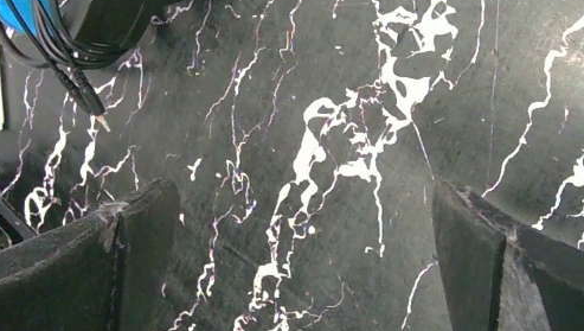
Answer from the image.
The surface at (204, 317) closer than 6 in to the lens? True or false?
false
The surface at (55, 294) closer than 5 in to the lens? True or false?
true
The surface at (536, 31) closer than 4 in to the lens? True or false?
false
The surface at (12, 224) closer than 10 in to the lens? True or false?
false
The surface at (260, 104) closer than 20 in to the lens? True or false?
true
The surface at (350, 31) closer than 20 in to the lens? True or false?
true
